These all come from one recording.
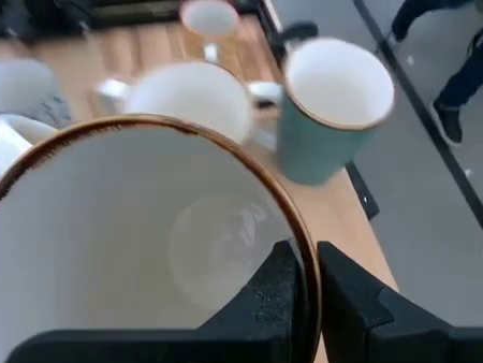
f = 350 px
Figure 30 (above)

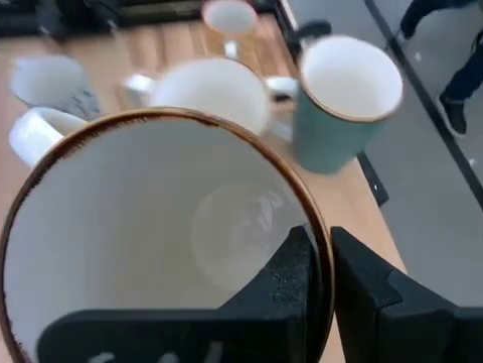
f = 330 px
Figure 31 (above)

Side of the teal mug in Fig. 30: right.
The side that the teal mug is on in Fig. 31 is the right.
